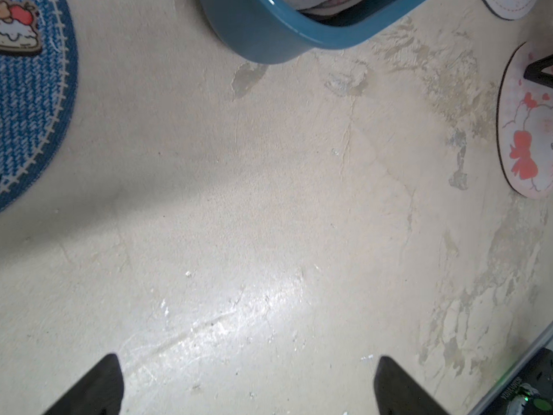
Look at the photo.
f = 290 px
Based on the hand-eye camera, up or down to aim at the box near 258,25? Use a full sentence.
To point straight at the box near 258,25, the robot's hand shifts in its camera picture up.
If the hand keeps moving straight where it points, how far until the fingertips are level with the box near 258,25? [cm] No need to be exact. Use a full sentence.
The forward distance from the fingertips along the gripper's axis to the box near 258,25 is 9 centimetres.
